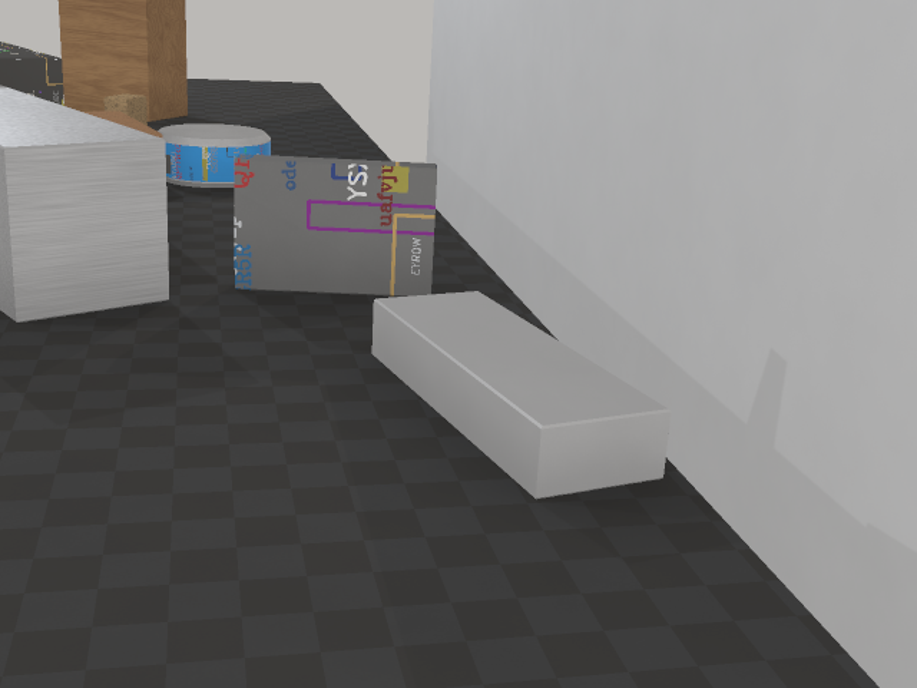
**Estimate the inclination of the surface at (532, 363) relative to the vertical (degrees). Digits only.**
90

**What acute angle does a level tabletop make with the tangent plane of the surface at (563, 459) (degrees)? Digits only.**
90

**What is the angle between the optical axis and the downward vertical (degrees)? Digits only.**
72

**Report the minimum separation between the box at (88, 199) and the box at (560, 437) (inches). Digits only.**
5

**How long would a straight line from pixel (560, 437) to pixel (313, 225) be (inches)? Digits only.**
10

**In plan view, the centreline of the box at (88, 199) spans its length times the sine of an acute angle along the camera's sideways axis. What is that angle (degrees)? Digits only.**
41

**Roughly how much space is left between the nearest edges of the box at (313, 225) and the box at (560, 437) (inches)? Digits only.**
3

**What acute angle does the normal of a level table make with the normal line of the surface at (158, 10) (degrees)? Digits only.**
90

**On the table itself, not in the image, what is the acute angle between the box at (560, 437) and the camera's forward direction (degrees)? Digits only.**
26

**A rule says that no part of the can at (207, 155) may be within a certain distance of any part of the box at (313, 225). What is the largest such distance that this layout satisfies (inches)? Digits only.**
10

